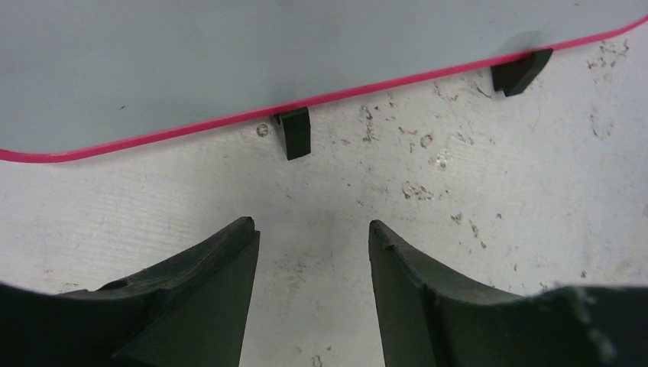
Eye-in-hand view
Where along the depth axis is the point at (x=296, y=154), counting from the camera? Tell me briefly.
It's roughly 17.1 cm from the lens.
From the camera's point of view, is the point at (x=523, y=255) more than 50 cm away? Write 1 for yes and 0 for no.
0
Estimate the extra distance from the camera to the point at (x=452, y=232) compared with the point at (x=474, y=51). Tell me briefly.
Depth difference is 4.8 cm.
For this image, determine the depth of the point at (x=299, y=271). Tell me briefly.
About 19.5 cm.
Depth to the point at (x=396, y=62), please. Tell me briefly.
That's 16.0 cm.
